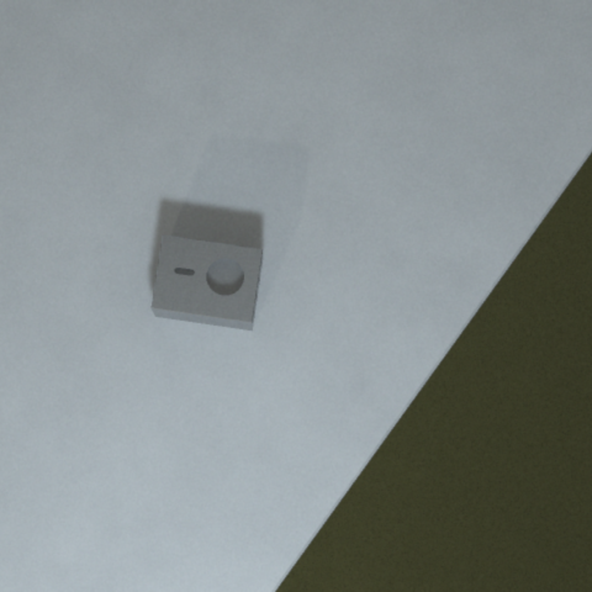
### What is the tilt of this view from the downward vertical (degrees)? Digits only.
8

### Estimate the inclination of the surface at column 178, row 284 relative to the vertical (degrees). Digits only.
90

